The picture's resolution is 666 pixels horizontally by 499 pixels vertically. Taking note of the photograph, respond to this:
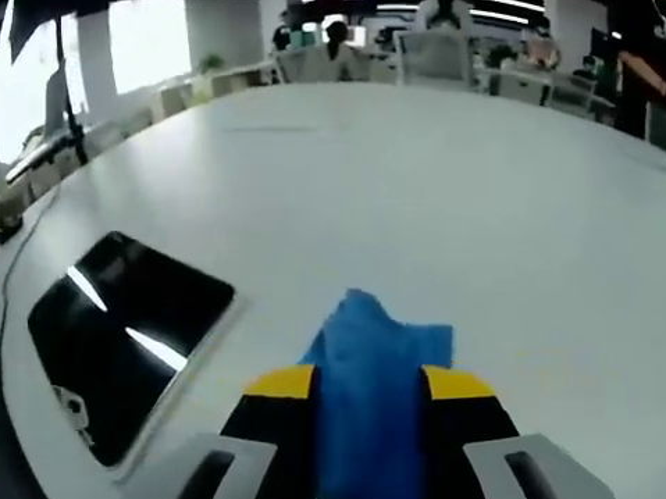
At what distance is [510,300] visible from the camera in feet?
0.55

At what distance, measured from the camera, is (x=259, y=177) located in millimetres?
342

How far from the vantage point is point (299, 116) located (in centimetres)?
57.8

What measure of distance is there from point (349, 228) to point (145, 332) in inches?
7.08

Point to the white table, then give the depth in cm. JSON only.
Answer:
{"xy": [478, 217], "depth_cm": 24.5}

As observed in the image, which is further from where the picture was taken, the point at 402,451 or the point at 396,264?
the point at 396,264

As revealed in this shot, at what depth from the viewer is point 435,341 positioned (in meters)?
0.14

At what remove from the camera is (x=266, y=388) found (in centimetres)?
9.1

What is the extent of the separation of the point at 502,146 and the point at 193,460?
1.662 feet

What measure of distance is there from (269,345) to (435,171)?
0.27 meters

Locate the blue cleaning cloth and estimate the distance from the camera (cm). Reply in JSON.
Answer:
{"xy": [374, 384], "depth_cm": 11.2}

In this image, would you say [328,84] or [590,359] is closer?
[590,359]

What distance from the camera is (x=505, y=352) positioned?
0.14 metres

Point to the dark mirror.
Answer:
(124, 328)

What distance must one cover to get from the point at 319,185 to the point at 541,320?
0.25 metres

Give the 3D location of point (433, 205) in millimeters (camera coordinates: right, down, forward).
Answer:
(95, -42, 266)

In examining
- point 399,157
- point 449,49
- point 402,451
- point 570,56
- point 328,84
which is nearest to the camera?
point 402,451

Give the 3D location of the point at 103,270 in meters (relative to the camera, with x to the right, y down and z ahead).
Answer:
(-0.222, 0.022, 0.218)

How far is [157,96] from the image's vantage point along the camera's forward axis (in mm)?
3436

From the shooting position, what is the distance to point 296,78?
1862 millimetres
